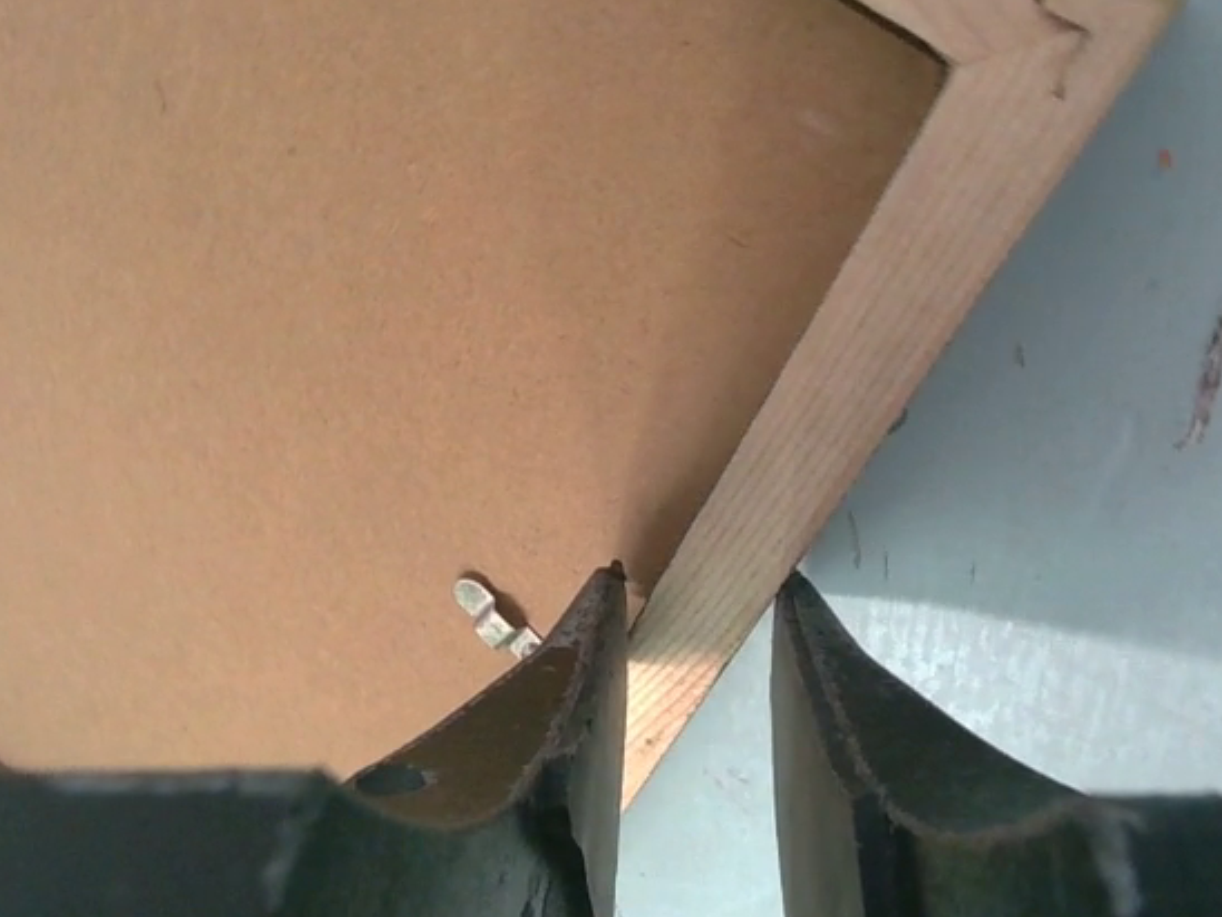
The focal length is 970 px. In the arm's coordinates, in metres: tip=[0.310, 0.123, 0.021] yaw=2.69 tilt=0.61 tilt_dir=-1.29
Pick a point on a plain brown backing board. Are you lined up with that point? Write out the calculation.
Plain brown backing board: at (299, 255)
Where the gripper would land if lowered straight down: (705, 585)
Error right in the image ≈ -0.073 m
Error up in the image ≈ 0.046 m
Image right, in the arm's axes = (cos(yaw), sin(yaw)) = (cos(2.69), sin(2.69)) = (-0.900, 0.436)
Image up, in the arm's axes = (-sin(yaw), cos(yaw)) = (-0.436, -0.900)
Move = error right × image right + error up × image up = -0.073 × (-0.900, 0.436) + 0.046 × (-0.436, -0.900) = (0.046, -0.073) m
Target = tip + move = (0.310, 0.123) + (0.046, -0.073) = (0.356, 0.050) m
Distance to move = √(0.046² + (-0.073)²) = 0.086 m
Lined up (within 0.02 m)? 0.086 ≥ 0.02, so no
